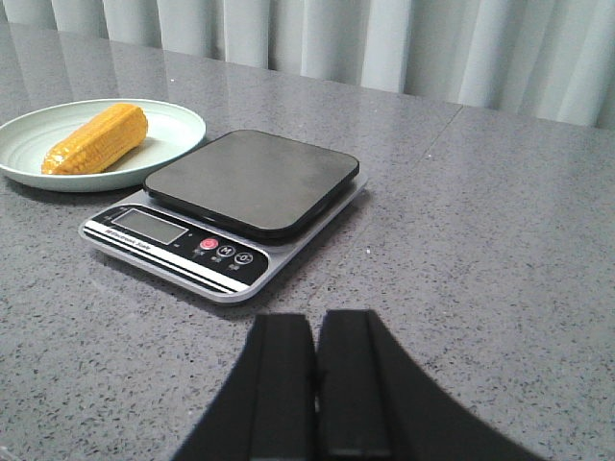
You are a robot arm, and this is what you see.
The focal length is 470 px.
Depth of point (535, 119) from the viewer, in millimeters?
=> 637 mm
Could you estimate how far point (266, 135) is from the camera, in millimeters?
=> 453 mm
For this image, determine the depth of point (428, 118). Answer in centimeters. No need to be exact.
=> 62 cm
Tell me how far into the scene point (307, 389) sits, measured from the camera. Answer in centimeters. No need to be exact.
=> 8 cm
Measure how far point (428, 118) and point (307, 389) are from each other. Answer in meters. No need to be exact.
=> 0.59 m
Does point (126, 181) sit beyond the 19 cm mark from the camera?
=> yes
